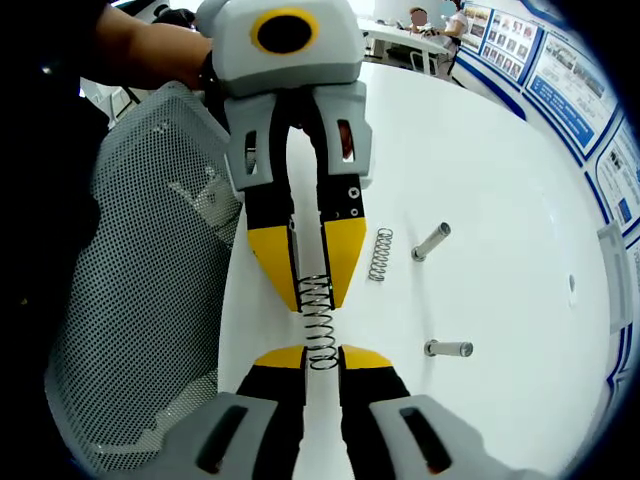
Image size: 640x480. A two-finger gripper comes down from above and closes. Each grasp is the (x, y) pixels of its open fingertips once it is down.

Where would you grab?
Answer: [[445, 364], [447, 333]]

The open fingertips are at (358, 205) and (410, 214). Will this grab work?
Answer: No

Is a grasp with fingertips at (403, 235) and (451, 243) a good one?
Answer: Yes

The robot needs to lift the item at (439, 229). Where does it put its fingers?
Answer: [[413, 240], [443, 244]]

